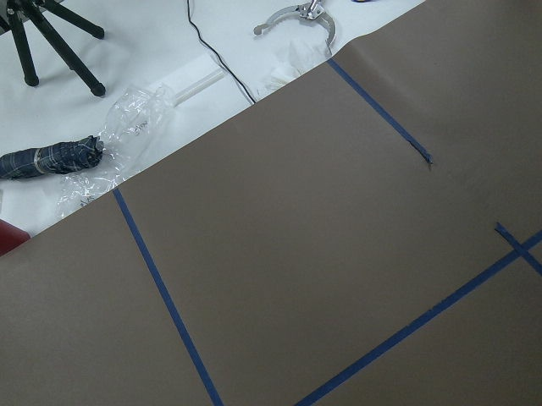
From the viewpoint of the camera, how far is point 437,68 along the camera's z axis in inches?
23.98

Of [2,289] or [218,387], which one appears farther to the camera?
[2,289]

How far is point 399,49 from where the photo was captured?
636 millimetres

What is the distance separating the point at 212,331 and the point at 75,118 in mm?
584

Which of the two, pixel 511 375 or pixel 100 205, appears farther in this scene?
pixel 100 205

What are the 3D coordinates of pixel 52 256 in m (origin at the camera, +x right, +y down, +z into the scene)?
(-0.320, 0.075, 0.576)

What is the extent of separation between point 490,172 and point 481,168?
0.013 meters

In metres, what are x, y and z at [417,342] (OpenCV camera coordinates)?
(0.168, 0.159, 0.453)

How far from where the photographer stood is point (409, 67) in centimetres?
61.9

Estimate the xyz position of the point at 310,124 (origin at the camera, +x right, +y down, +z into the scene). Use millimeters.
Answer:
(60, -124, 603)

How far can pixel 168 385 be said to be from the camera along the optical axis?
47.6 cm

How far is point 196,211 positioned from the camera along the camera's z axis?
1.871 ft

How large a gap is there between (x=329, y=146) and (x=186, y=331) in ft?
1.062

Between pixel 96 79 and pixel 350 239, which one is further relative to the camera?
pixel 96 79

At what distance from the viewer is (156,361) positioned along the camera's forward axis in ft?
1.608

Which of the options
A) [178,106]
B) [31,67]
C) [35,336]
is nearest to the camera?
[35,336]

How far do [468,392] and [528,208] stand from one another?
239 mm

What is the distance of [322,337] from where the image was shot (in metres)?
0.472

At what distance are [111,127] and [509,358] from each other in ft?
2.402

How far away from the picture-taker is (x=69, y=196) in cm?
72.9

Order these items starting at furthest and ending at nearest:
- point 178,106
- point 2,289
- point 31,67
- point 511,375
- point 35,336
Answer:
point 31,67 → point 178,106 → point 2,289 → point 35,336 → point 511,375

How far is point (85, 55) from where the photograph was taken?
2.978ft

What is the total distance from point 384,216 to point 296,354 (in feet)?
0.687
